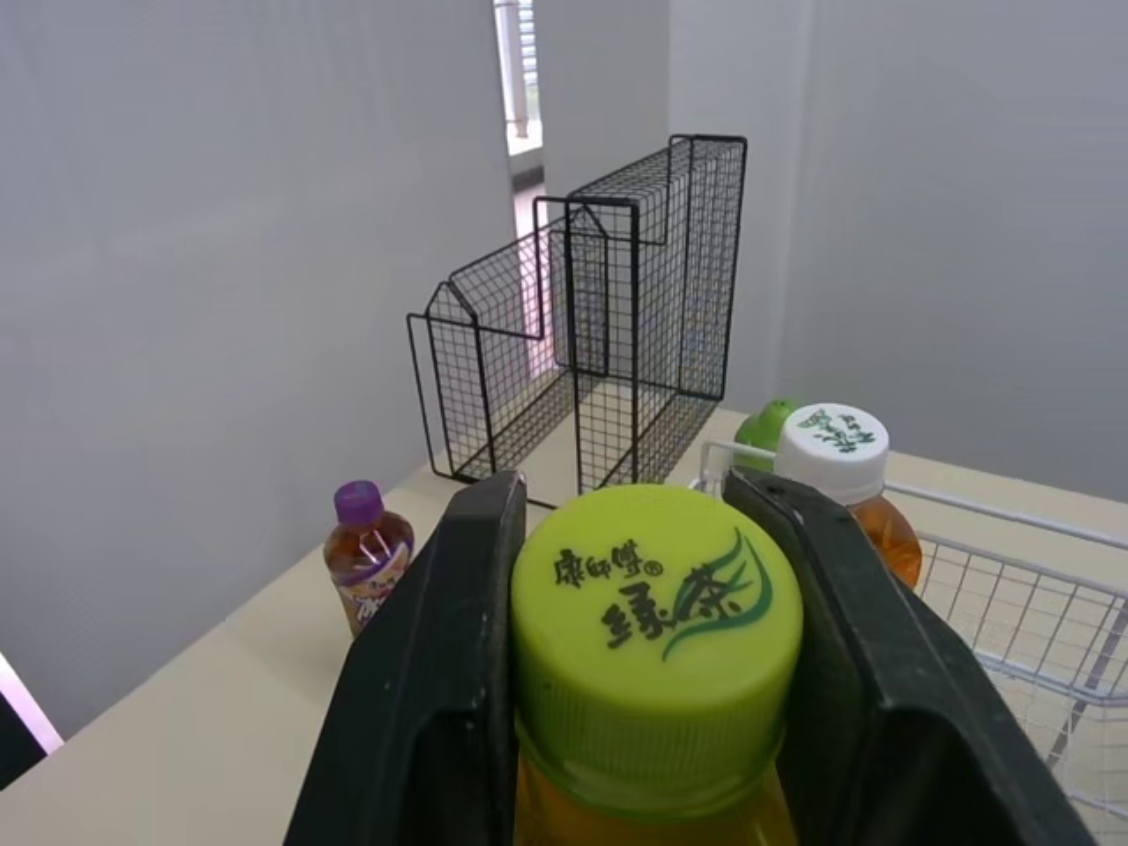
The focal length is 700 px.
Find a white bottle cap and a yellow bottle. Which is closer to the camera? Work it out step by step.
White bottle cap: at (832, 445), depth ≈ 20.1 cm
Yellow bottle: at (660, 607), depth ≈ 6.8 cm
Compare the depths: 6.8 < 20.1
Closer: yellow bottle
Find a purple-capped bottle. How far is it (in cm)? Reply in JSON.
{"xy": [371, 545], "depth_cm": 45.3}
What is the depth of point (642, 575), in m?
0.07
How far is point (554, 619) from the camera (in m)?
0.07
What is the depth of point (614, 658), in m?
0.06
